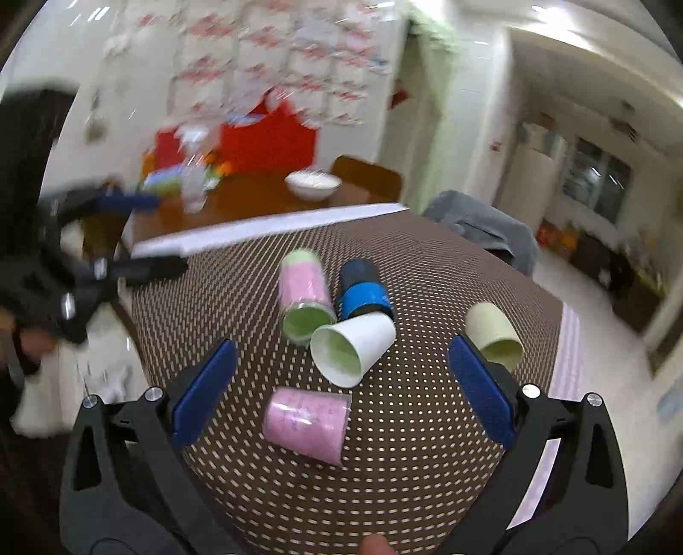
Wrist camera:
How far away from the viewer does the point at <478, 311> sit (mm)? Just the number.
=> 364
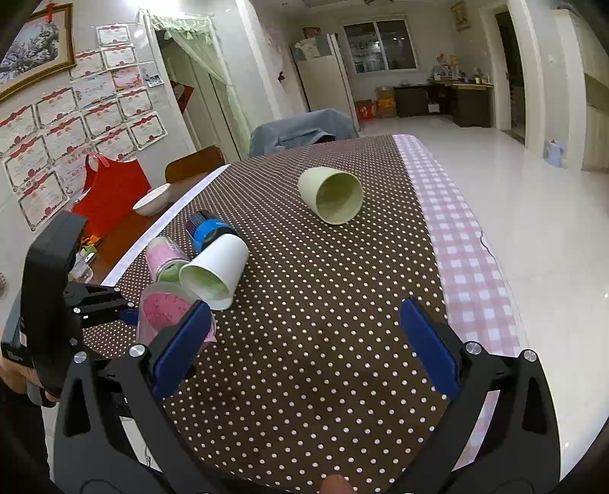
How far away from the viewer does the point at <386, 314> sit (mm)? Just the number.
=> 206
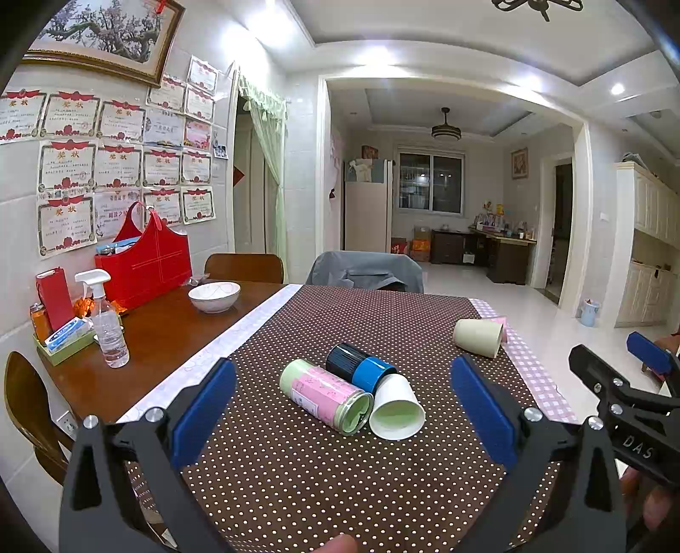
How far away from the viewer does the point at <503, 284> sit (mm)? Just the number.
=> 3489
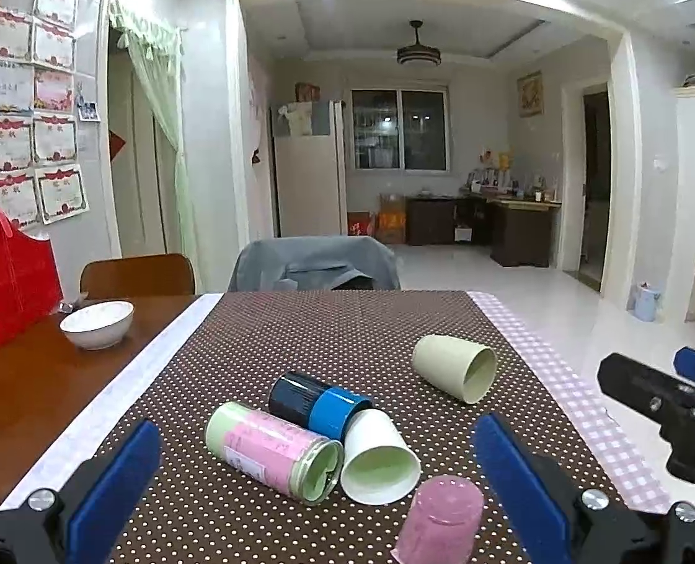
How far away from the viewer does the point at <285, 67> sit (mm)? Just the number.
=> 4251
